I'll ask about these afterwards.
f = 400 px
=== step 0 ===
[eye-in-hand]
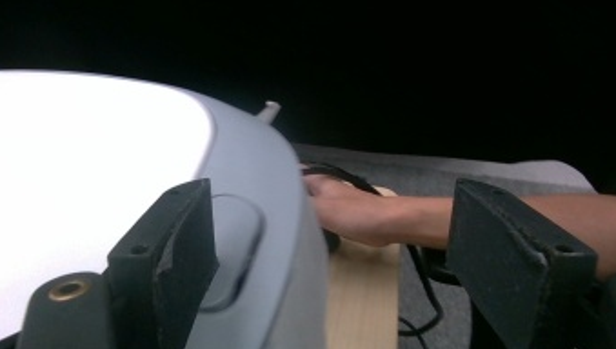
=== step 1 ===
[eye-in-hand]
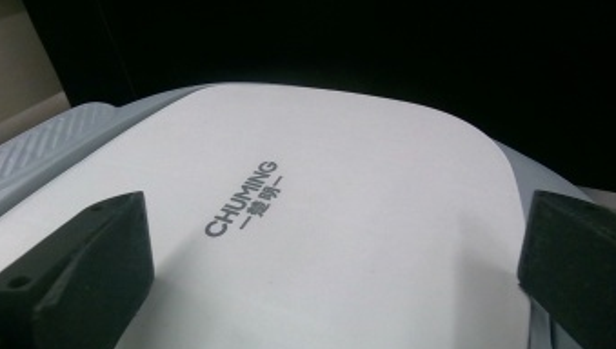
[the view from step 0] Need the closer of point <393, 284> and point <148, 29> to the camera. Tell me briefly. Point <393, 284> is nearer.
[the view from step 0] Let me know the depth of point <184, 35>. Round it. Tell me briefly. Looks like 118 cm.
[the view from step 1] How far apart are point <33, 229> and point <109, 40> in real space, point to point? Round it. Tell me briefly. roughly 156 cm
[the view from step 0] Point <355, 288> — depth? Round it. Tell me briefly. Its depth is about 44 cm.
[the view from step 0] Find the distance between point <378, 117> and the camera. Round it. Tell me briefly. Estimated at 120 cm.
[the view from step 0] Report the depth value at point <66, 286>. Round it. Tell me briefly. About 6 cm.
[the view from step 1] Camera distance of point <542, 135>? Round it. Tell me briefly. Its depth is about 101 cm.
